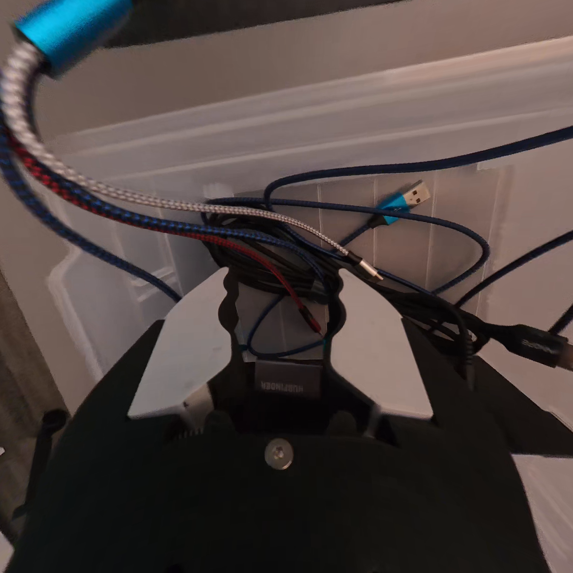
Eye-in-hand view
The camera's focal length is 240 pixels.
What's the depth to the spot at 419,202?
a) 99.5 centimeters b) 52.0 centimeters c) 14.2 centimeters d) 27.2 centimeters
c) 14.2 centimeters
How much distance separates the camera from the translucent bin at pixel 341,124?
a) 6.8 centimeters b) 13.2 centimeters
a) 6.8 centimeters
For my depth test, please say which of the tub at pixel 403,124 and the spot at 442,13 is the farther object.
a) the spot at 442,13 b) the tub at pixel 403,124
a) the spot at 442,13
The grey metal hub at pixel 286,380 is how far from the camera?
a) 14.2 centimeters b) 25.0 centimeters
a) 14.2 centimeters
